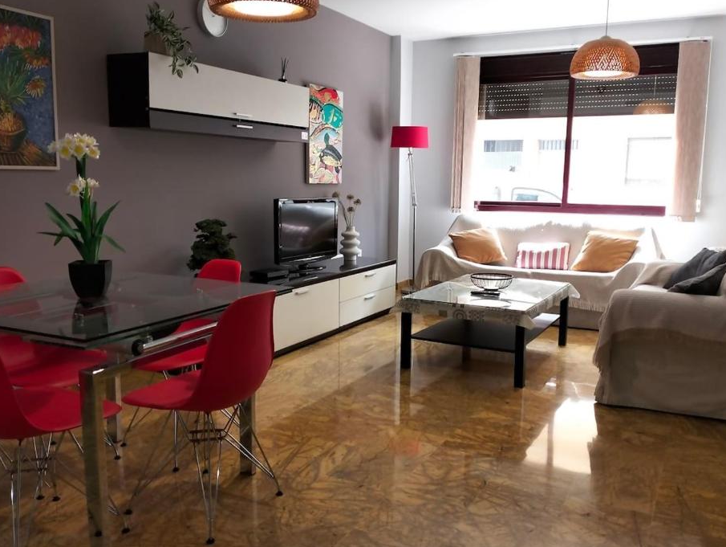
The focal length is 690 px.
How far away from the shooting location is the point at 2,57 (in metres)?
3.44

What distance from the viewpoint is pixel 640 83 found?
661 centimetres

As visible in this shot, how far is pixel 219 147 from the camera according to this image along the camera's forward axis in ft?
16.1

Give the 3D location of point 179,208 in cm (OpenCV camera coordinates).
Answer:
(-122, -43, 460)

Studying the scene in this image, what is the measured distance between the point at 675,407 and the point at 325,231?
9.88 feet

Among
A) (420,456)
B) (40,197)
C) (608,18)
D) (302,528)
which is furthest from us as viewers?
(608,18)

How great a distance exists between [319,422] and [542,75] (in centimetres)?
487

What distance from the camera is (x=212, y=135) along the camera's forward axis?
4739 millimetres

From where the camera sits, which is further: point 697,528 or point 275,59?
point 275,59

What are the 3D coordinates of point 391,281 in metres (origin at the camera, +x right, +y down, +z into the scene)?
(0.26, 0.07, 6.25)

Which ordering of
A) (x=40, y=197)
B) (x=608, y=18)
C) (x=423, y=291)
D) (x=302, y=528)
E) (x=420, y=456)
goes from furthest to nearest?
(x=608, y=18) > (x=423, y=291) > (x=40, y=197) > (x=420, y=456) > (x=302, y=528)

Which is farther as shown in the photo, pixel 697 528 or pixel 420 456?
pixel 420 456

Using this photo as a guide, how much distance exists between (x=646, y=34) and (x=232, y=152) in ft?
13.4

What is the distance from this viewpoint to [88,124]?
3.91 m

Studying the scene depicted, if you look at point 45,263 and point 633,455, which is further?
point 45,263

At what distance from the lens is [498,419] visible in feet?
11.9

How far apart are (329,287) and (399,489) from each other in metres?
2.62

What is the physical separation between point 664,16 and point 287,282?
4198mm

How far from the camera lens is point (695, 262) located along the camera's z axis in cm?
446

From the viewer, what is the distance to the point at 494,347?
4345mm

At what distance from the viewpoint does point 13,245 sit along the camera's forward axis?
3588 mm

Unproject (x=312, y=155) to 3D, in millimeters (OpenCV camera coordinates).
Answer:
(-433, -1013, 5913)

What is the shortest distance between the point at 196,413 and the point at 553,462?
186 cm
